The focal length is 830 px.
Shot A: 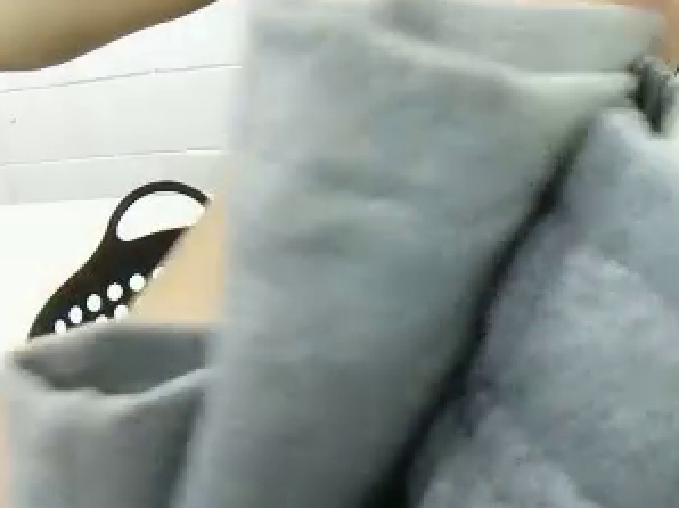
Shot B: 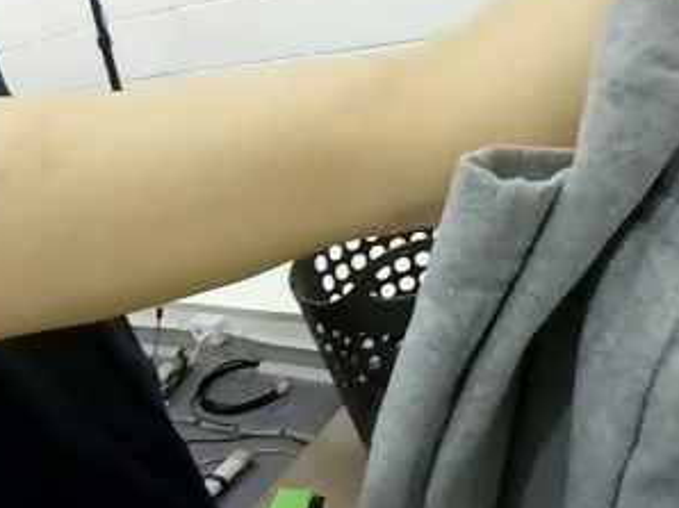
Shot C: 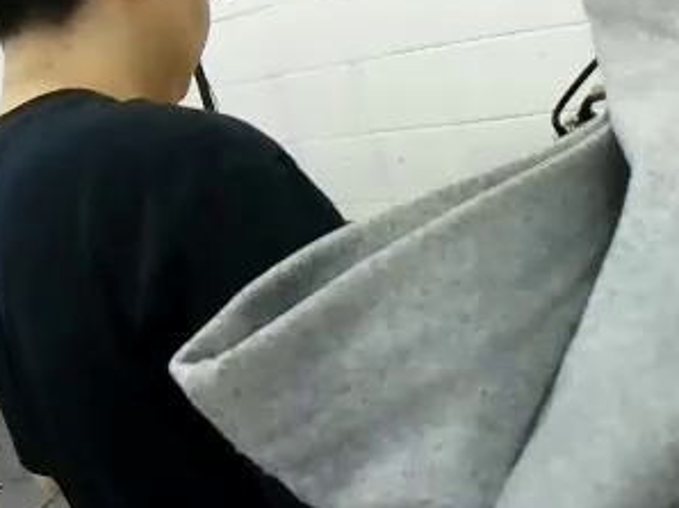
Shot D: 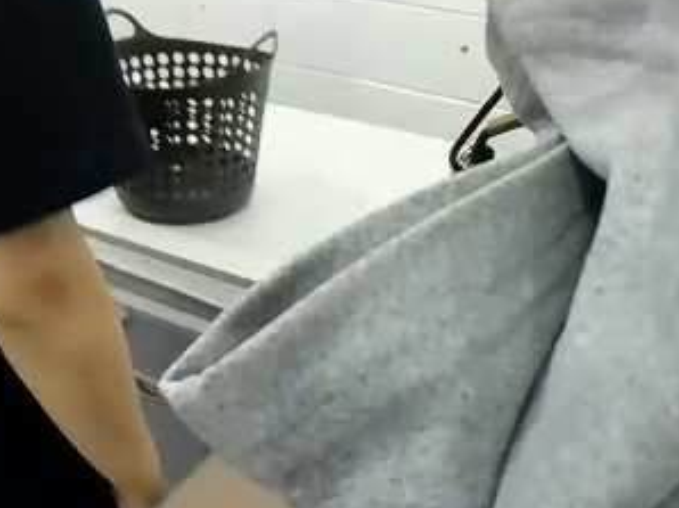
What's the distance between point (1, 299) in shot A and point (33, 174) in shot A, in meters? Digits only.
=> 0.88
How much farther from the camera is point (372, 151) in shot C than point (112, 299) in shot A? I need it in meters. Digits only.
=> 1.35
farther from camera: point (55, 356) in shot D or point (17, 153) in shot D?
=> point (55, 356) in shot D
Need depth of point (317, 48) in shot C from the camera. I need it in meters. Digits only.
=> 2.00
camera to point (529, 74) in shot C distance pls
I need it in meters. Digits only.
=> 1.71
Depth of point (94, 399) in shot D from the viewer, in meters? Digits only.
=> 0.49
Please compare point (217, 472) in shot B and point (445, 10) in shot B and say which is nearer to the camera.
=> point (445, 10) in shot B
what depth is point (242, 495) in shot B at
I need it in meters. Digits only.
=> 2.12
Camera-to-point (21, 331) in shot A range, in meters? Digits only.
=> 1.05
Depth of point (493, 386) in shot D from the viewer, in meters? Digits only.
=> 0.11
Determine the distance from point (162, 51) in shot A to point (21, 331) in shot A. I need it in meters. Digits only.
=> 0.87
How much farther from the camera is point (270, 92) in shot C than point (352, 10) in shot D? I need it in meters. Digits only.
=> 0.40
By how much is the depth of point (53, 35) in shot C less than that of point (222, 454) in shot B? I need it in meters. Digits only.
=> 1.74
